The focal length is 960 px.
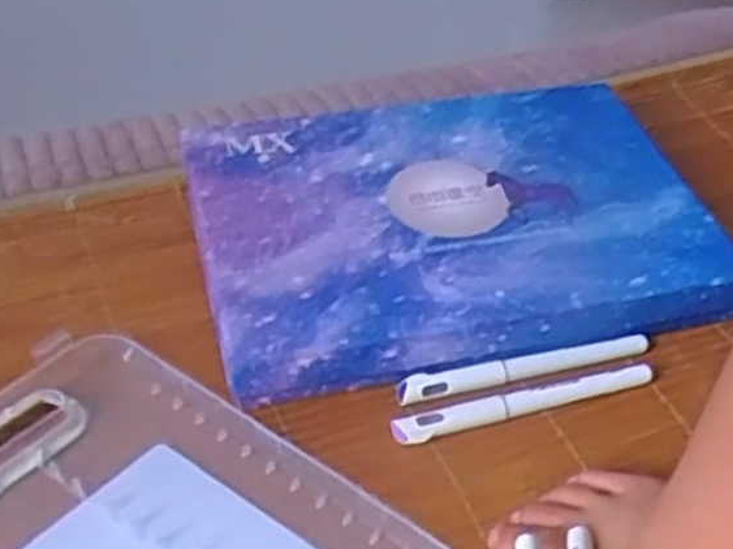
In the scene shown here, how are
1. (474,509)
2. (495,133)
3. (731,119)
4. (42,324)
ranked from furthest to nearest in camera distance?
(731,119), (495,133), (42,324), (474,509)

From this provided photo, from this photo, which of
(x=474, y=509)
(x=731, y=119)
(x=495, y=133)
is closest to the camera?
(x=474, y=509)

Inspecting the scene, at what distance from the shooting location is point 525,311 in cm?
46.3

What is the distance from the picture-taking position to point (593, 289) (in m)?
0.475

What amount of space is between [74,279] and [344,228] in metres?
0.150

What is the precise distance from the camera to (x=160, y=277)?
1.733 feet

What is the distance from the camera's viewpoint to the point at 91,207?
0.571 metres

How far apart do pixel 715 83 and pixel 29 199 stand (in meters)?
0.457

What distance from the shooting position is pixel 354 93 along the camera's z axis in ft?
2.214

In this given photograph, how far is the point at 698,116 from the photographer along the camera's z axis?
645mm

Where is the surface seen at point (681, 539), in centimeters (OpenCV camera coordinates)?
(9.9, 8.3, 29.5)

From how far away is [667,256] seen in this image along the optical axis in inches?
19.41

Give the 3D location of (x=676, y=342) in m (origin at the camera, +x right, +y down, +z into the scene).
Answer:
(0.162, 0.036, 0.495)

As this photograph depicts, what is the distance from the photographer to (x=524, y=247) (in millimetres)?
495

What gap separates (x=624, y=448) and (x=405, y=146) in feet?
0.708

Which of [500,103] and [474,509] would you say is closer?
[474,509]

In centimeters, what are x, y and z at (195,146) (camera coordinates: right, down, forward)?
(-9.6, -7.2, 55.4)

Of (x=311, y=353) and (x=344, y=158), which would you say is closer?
(x=311, y=353)

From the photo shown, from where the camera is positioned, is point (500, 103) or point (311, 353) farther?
point (500, 103)

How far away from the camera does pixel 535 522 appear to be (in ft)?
1.319

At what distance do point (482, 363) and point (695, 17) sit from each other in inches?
16.20

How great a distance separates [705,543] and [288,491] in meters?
0.190

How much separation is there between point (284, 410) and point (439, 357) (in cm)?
7.9
